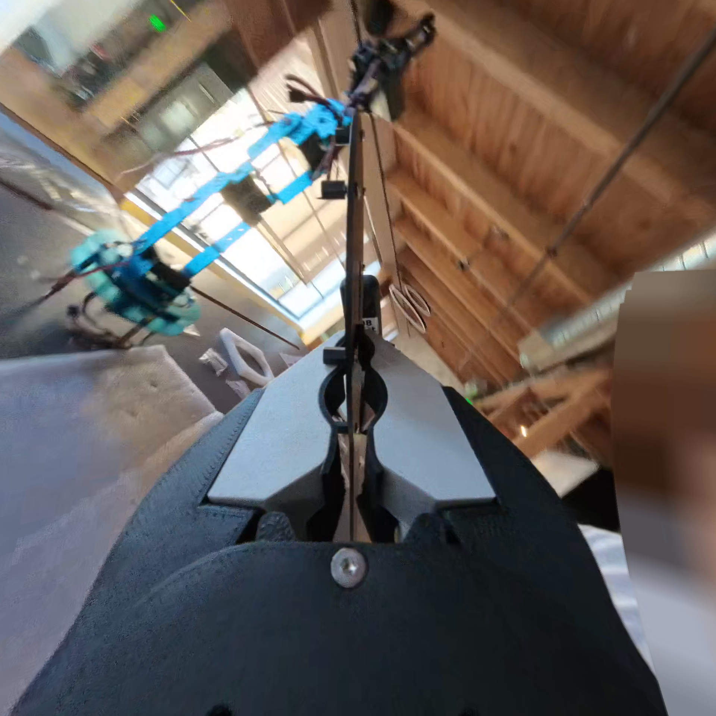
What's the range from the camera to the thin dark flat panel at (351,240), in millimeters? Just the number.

109

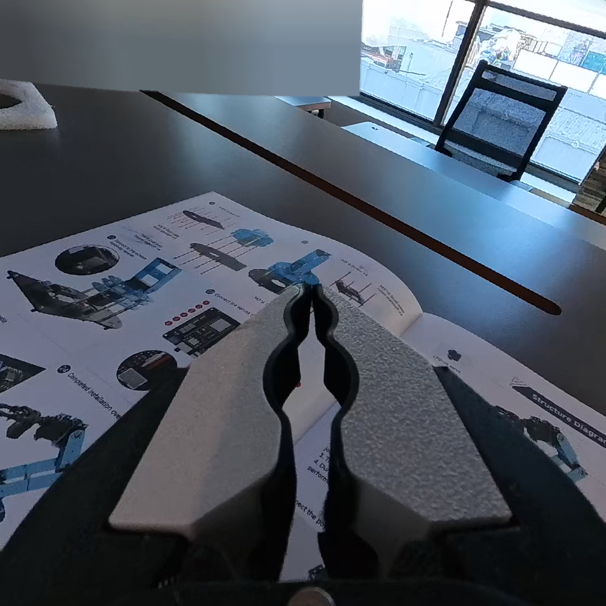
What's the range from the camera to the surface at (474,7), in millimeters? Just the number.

2937

